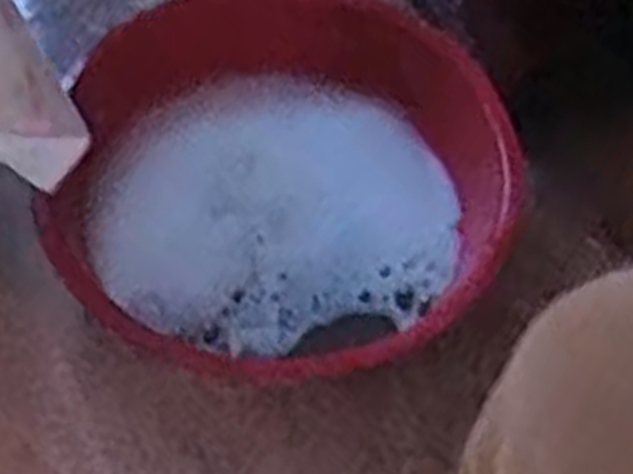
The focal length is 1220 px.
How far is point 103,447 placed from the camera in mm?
1005

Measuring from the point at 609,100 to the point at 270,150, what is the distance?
301 mm

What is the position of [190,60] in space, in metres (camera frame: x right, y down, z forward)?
(-0.116, -0.162, 1.115)

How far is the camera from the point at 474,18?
3.541 ft

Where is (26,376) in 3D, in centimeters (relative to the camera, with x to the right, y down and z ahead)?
(-24.5, 11.8, 103.1)

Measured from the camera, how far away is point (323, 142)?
112.6 centimetres

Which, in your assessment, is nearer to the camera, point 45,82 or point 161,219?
point 45,82

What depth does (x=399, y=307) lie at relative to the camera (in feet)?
3.463

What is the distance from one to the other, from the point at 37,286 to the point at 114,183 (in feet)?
0.368

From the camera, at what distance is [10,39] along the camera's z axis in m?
0.666

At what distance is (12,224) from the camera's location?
1.036m

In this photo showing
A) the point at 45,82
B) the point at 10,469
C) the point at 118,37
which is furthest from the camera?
the point at 118,37

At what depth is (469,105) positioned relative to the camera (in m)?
1.073

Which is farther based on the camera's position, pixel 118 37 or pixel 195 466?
pixel 118 37

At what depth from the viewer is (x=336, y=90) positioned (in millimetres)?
1132

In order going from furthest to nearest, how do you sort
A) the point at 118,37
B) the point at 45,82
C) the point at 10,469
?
the point at 118,37, the point at 10,469, the point at 45,82

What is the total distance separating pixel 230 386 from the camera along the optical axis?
3.379ft

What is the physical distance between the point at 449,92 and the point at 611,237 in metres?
0.223

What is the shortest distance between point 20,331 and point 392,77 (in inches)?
15.71

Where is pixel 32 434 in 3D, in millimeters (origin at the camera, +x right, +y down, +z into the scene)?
(-233, 162, 1008)

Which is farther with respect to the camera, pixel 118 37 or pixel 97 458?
pixel 118 37

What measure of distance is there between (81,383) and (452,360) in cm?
31.9

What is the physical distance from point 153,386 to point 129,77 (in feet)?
0.949
